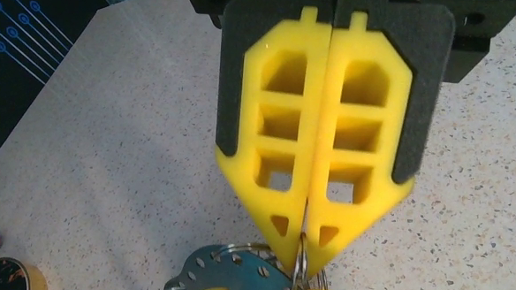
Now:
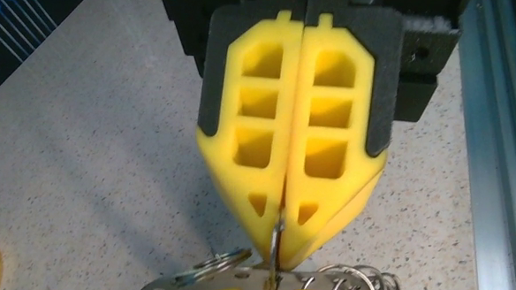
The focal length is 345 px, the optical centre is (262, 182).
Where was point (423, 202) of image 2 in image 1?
[502, 175]
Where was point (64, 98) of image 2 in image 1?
[87, 114]
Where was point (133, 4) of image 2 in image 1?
[144, 9]
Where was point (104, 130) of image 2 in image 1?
[131, 140]
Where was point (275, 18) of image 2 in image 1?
moved
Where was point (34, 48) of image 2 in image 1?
[53, 68]
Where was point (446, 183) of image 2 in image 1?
out of view
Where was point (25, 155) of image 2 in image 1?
[56, 176]
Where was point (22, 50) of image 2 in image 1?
[43, 72]
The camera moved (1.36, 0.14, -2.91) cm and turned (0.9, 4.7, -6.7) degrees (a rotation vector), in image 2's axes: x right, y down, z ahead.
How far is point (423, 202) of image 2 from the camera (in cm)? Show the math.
In image 1: (502, 175)
Lens distortion: small
With the camera's turn undone = (502, 175) rotated by (-0.9, -4.7, 6.7) degrees = (461, 206)
Disparity in x = 461 - 423 = 38 px
Pixels from centre = 461 - 262 = 199 px
Depth = (focal length * move right - pixels from centre * move ahead) / disparity = (345 * 1.36 - 199 * (-2.91)) / 38 = (469.2 - (-579.09)) / 38 = 1048.29 / 38 = 27.6 cm
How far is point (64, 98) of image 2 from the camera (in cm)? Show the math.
In image 1: (87, 114)
Lens distortion: small
With the camera's turn undone = (87, 114) rotated by (-0.9, -4.7, 6.7) degrees = (60, 94)
Disparity in x = 60 - 64 = -4 px, too small to triangulate
Depth ~ 50.8 cm
